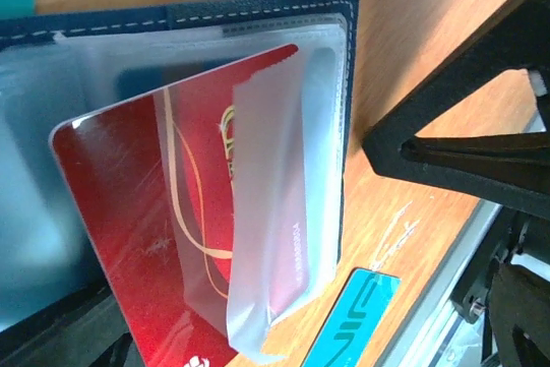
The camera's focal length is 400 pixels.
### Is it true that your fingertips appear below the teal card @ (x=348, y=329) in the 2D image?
No

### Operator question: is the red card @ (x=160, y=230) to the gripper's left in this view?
Yes

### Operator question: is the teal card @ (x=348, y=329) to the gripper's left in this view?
No

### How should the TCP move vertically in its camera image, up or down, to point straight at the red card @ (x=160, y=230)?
Up

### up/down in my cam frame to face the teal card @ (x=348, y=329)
Down

